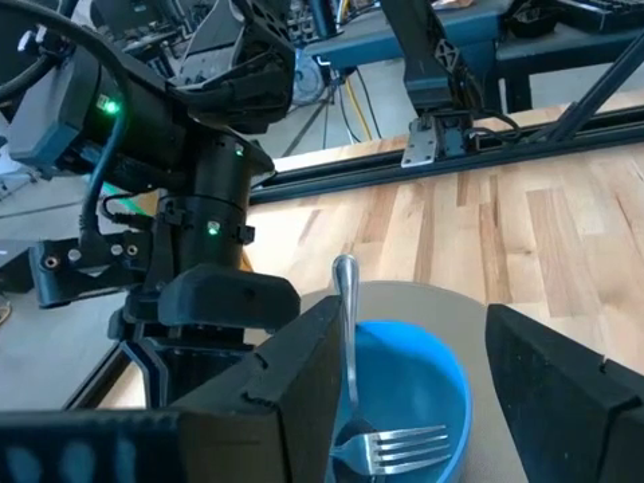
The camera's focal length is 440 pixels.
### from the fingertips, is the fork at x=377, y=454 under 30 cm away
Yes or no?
yes

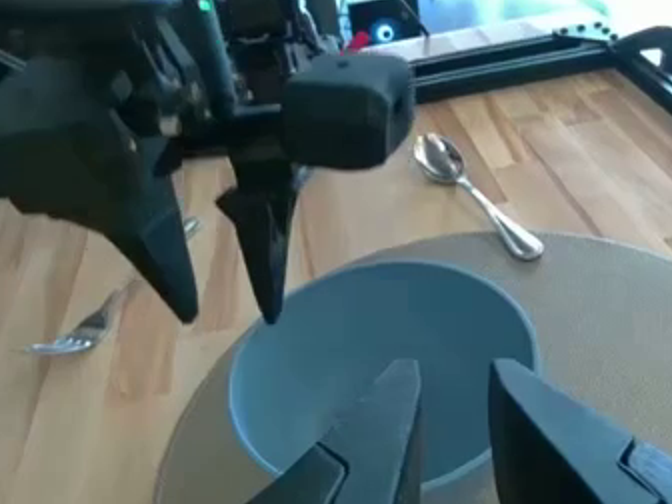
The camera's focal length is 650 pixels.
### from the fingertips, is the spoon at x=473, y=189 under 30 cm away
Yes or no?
no

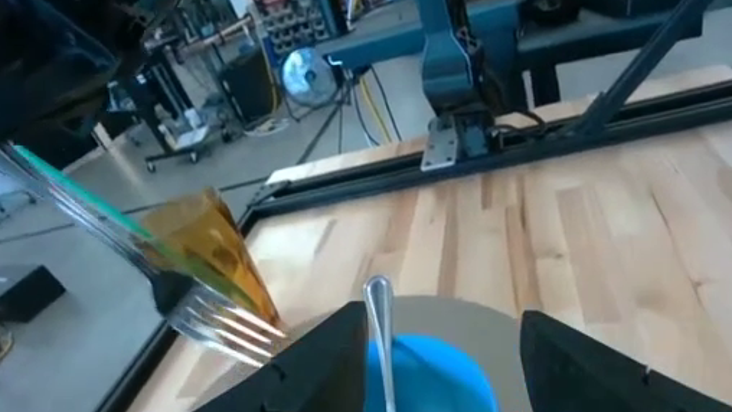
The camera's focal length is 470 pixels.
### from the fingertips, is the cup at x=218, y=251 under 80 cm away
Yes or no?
yes

